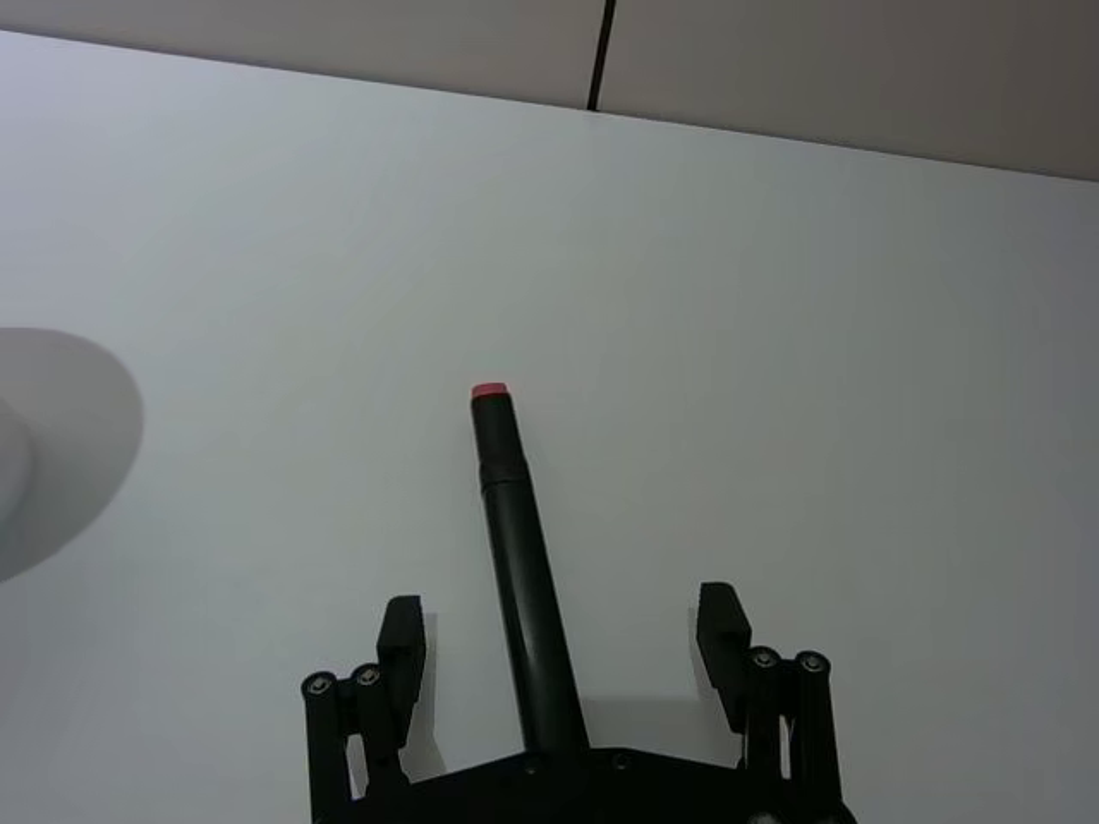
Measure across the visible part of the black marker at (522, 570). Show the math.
Actual size: about 1.5 cm
Edges: (497, 576), (549, 565)
Size in pixels = sqrt((549 - 497)^2 + (576 - 565)^2) = 53 px
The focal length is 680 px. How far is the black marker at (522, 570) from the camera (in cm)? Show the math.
Depth = focal length * actual size / size in pixels = 680 * 1.5 / 53 = 19.2 cm
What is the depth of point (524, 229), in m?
0.29
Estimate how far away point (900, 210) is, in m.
0.33
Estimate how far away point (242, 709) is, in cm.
18.2
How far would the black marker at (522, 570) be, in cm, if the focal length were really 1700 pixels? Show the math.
Depth = focal length * actual size / size in pixels = 1700 * 1.5 / 53 = 48.1 cm
